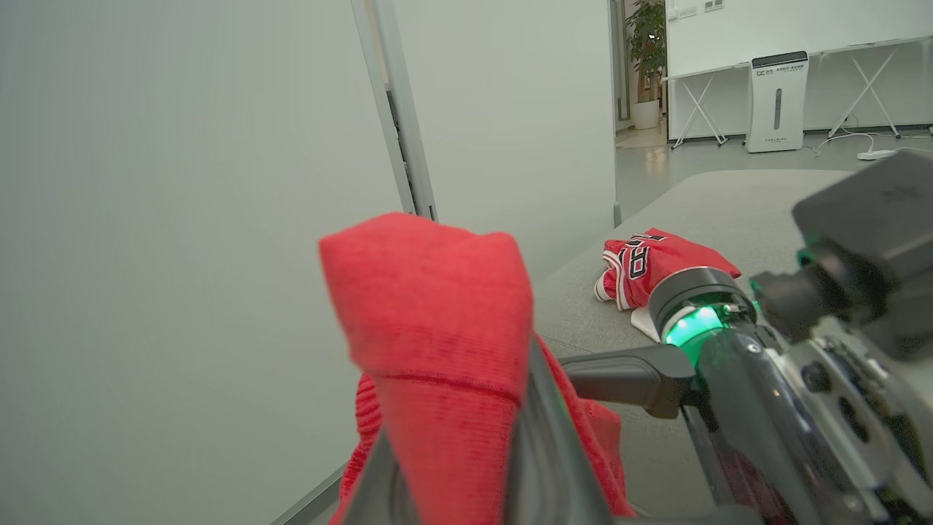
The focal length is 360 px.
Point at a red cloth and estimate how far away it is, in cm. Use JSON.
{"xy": [656, 254], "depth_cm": 45.5}
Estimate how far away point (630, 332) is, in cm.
46.7
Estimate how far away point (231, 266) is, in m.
0.500
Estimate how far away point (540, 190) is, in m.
1.020
